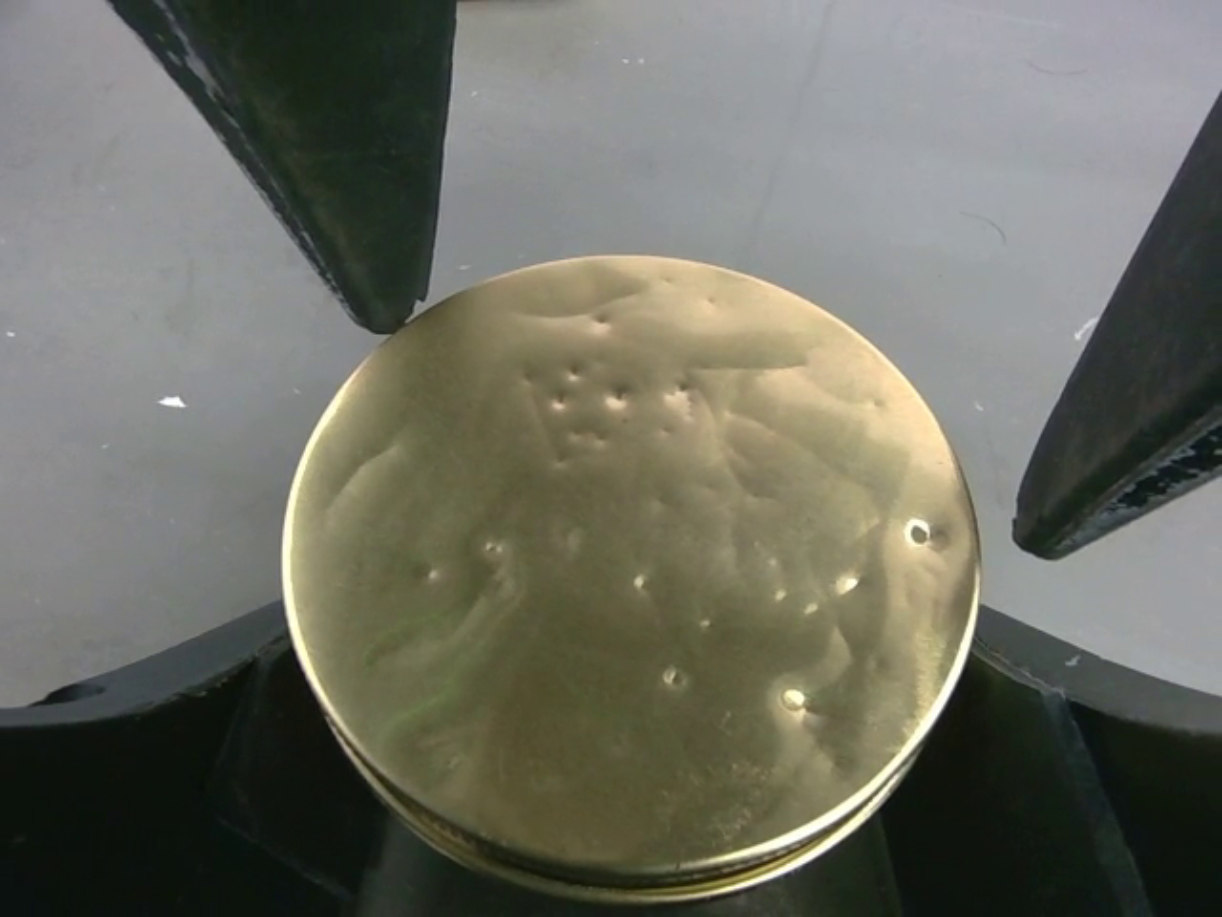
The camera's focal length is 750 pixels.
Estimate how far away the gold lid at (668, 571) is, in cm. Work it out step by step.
Physical size ~ 7.7 cm
Opposite edges: (285, 571), (978, 571)
Size in the image = 978 - 285 = 693 px
Distance from the camera = focal length * physical size / size in the image = 750 * 7.7 / 693 = 8.3 cm
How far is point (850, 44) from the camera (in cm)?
26.3
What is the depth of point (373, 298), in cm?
10.6
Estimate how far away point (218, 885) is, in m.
0.078
